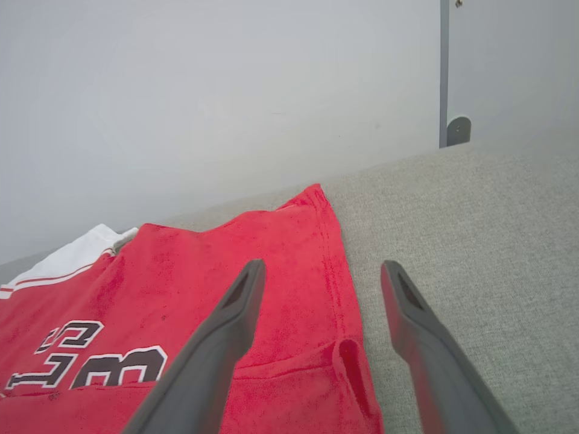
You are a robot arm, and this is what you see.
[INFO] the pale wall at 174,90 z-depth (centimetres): 48.1
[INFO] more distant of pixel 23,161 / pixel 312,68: pixel 23,161
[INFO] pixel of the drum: Not visible
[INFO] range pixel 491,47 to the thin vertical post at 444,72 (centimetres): 10.3
